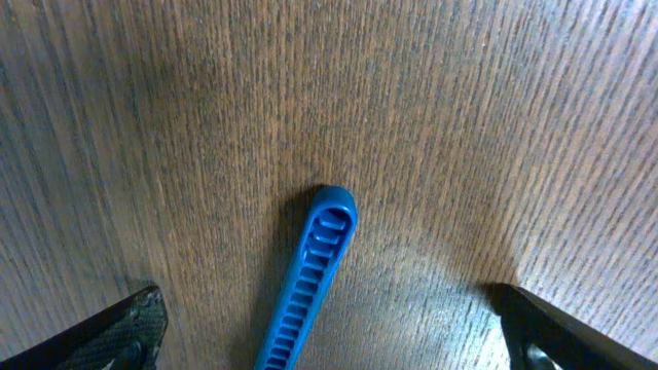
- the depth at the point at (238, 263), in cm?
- 9.4 cm
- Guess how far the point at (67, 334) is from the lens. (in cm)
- 6.7 cm
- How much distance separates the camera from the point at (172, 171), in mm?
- 82 mm
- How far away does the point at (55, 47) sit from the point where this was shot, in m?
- 0.070 m
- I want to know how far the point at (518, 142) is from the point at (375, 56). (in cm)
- 3.9 cm
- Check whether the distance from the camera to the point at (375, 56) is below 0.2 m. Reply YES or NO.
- YES
